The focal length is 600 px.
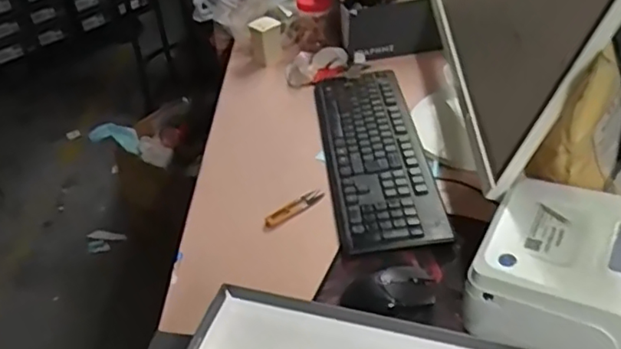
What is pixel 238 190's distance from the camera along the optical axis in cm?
89.3

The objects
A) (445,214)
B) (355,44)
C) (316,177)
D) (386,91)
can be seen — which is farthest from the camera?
(355,44)

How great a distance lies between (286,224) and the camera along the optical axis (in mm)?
876

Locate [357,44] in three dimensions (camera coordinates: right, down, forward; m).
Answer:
(0.091, -0.253, 1.169)

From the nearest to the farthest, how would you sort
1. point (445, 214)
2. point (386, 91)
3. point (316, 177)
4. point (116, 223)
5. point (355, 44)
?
point (445, 214) → point (316, 177) → point (386, 91) → point (355, 44) → point (116, 223)

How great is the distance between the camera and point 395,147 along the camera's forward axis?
0.948m

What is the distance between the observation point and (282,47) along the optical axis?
1236mm

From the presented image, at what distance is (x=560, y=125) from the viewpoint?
0.650 m

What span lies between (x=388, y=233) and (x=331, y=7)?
0.595 metres

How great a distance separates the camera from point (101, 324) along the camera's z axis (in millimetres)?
1612

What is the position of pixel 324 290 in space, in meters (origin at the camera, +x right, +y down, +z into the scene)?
(0.018, 0.149, 0.775)

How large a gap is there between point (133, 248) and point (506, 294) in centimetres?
133.9

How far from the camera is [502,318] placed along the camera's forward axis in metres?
0.674

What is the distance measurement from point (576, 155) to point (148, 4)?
89.94 inches

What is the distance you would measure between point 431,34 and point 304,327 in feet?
2.553

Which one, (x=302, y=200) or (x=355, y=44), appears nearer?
(x=302, y=200)

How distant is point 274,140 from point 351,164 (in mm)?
131

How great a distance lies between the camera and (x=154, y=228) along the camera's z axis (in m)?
1.718

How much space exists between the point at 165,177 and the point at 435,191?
95.1 centimetres

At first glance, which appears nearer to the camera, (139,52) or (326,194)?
(326,194)

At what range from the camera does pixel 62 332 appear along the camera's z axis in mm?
1610

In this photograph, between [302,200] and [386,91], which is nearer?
[302,200]

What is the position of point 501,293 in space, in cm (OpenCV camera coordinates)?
(19.7, 12.3, 62.4)
